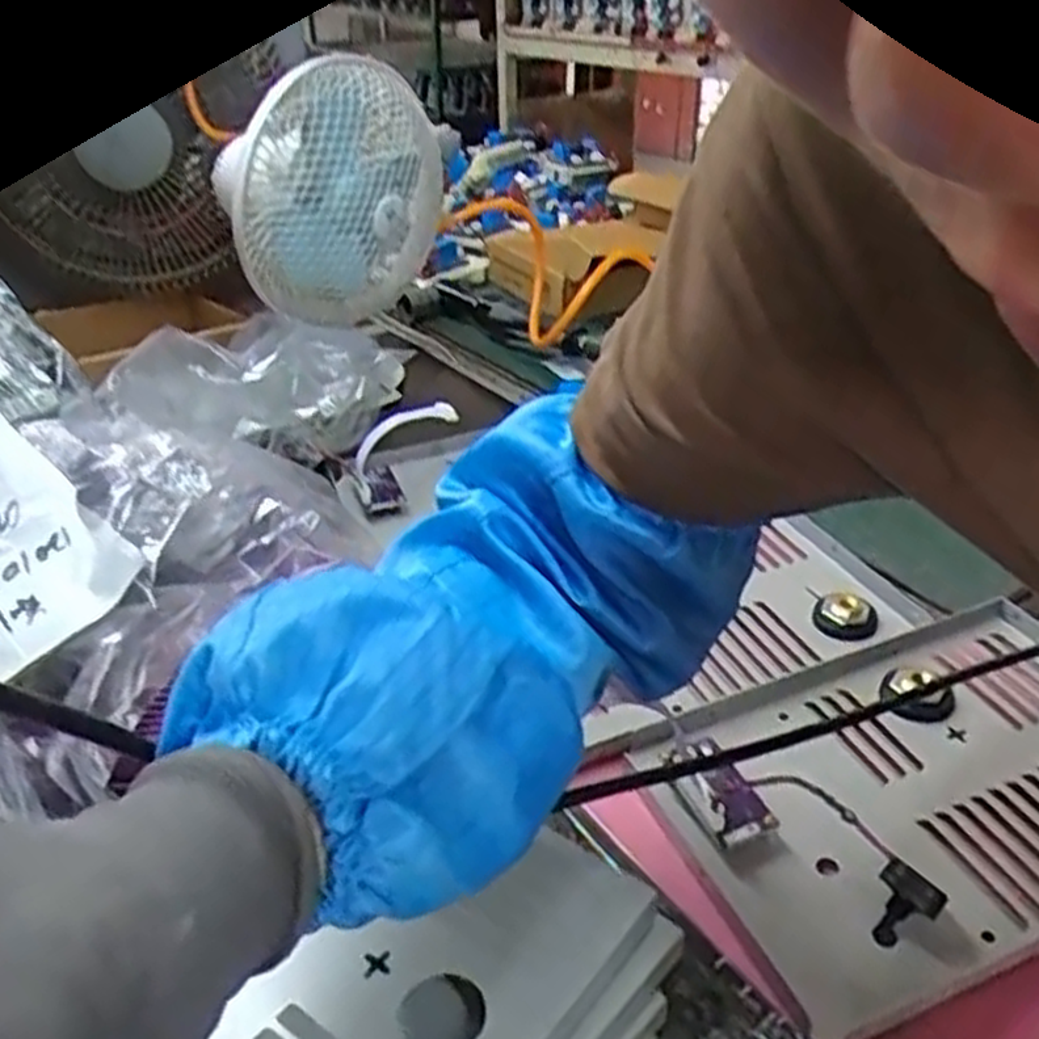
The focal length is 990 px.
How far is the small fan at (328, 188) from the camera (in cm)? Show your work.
Edge pixels: (328, 53), (328, 325)
Real size ≈ 23.5 cm
Size in the image = 325 − 53 = 272 px
Depth = focal length × real size ÷ size in the image = 990 × 23.5 ÷ 272 = 85.5 cm
